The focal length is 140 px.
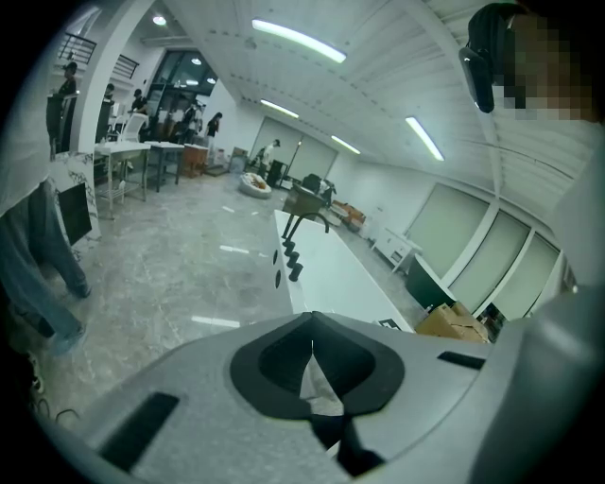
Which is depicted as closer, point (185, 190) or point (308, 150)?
point (185, 190)

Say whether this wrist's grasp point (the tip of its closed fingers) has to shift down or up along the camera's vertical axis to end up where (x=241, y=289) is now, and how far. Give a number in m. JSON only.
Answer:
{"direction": "down", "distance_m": 0.335}

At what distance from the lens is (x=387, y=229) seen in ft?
11.651

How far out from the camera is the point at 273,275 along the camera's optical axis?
919mm

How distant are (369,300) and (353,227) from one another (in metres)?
3.988

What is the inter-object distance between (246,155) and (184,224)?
513.4cm

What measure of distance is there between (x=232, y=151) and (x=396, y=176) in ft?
20.739

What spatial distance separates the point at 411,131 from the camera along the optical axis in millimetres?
2123

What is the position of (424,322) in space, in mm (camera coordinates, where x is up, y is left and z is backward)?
(-1067, -1613, -1493)

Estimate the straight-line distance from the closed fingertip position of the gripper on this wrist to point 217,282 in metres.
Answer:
1.276

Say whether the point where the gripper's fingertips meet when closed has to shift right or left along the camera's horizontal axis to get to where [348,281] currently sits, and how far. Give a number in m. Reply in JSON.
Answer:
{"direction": "right", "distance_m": 0.358}

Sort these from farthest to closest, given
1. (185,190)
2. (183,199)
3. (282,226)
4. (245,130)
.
(245,130)
(185,190)
(183,199)
(282,226)

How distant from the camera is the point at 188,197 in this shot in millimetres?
2039

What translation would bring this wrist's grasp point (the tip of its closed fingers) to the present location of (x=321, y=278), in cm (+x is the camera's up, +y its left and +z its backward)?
(-30.7, -15.4, -140.5)

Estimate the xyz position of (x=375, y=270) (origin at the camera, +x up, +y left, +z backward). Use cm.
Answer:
(-53.6, -142.1, -278.0)

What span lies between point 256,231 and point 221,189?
75.64 inches

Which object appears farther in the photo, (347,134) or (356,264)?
(347,134)

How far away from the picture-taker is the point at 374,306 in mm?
902

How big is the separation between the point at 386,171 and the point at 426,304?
4505 millimetres

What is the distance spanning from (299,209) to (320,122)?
4061mm

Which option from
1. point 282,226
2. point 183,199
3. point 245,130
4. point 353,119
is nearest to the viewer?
point 282,226

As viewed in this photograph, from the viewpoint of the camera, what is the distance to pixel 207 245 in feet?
4.556

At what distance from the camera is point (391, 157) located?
381.1 centimetres

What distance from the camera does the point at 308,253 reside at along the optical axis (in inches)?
67.62

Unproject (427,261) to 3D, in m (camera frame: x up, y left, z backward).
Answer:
(-0.403, -2.952, -2.899)

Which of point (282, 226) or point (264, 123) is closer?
point (282, 226)

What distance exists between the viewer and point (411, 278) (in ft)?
8.260
